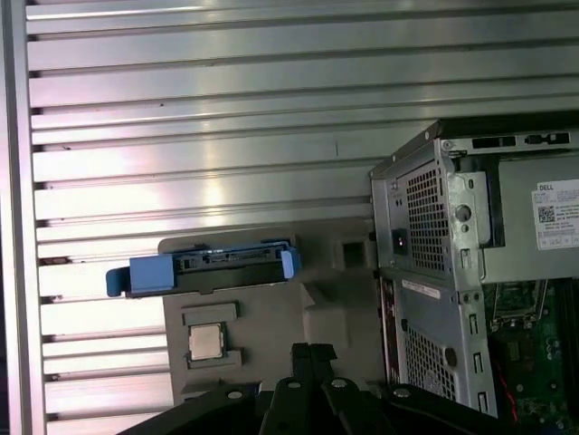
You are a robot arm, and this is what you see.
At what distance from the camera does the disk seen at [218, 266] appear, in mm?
222mm
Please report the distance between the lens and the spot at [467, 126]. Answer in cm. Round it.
21cm
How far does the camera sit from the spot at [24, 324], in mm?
369mm
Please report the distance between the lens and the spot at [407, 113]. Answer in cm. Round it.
39cm
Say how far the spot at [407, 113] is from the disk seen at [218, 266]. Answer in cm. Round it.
28cm
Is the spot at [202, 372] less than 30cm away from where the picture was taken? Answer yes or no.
No
